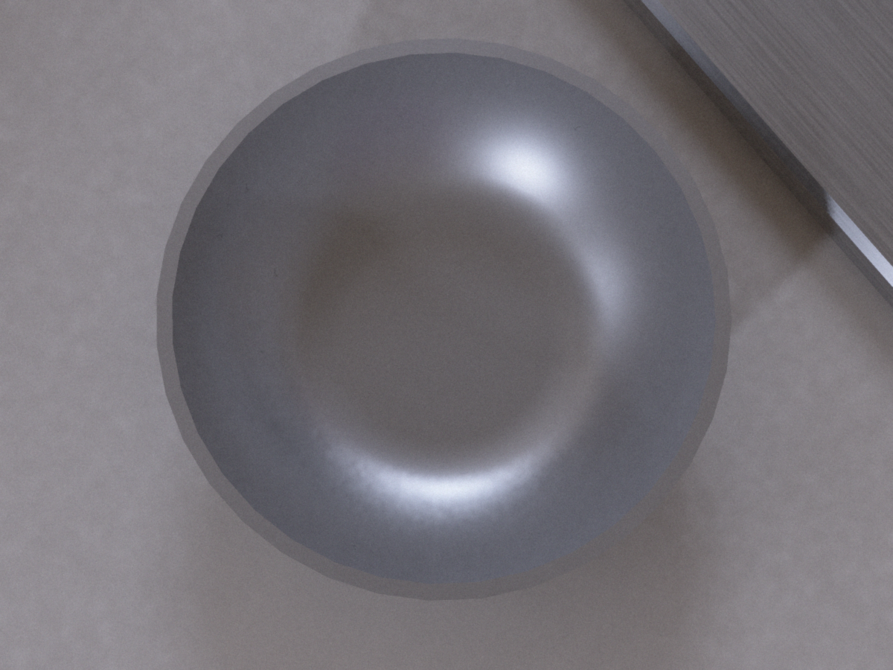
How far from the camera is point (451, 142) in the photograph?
316 mm

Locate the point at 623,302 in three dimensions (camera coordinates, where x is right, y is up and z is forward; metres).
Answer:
(0.036, 0.007, 0.311)

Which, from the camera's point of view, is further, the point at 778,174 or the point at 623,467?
the point at 778,174

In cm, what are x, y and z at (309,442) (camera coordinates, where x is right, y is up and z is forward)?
(-2.7, -2.1, 30.8)

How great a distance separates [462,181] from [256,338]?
54mm

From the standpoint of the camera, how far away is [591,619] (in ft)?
1.011

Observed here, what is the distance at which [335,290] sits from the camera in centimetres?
31.8

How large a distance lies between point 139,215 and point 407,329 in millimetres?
62

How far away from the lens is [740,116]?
320 mm

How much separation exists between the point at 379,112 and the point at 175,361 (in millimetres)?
66

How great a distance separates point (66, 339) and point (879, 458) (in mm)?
169

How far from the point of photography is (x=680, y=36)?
321 mm

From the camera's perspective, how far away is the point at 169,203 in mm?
326

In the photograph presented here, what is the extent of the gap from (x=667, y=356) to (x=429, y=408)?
0.161 ft

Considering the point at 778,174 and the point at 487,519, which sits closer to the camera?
the point at 487,519

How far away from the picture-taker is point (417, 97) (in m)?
0.309

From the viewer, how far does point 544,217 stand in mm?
318

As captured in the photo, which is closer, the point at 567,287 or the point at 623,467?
the point at 623,467

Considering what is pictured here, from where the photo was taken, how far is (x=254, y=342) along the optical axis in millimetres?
309

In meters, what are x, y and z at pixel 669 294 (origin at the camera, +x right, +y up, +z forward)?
(0.044, 0.008, 0.303)

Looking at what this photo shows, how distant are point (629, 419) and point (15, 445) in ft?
0.411
